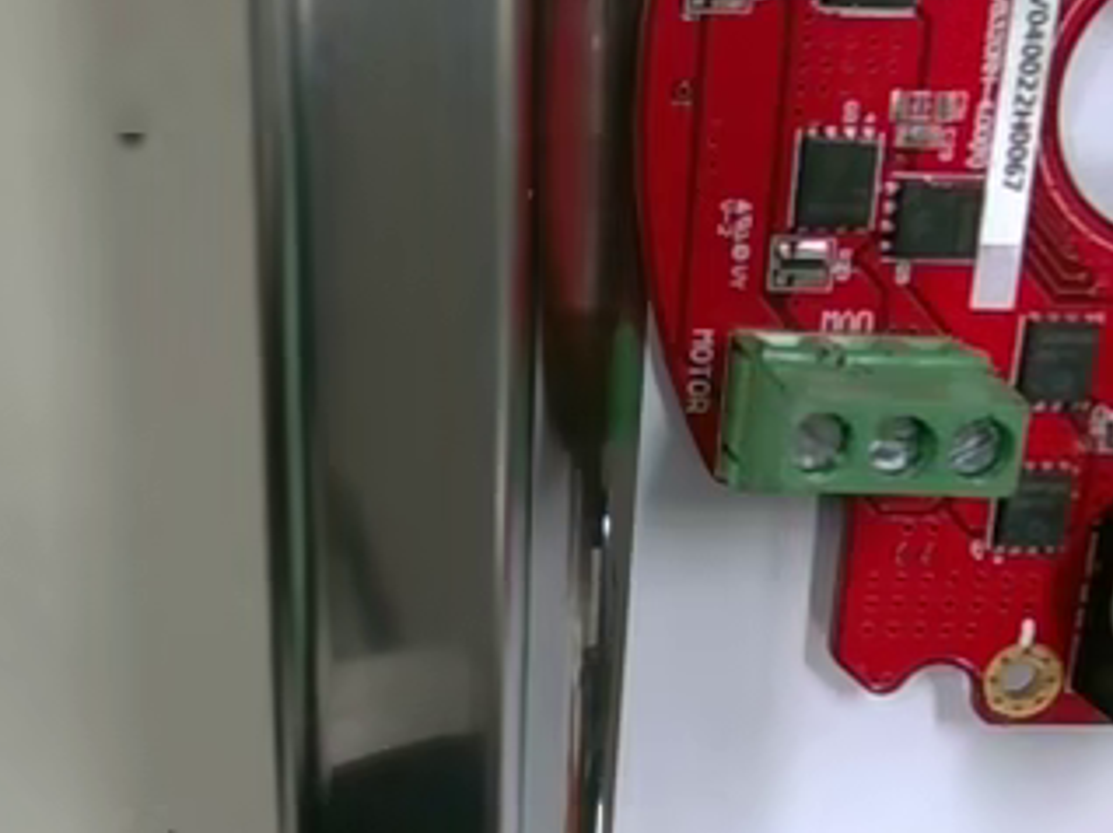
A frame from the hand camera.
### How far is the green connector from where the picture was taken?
about 11.0 centimetres

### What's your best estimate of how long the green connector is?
about 2.4 centimetres

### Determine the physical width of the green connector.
about 1.3 centimetres

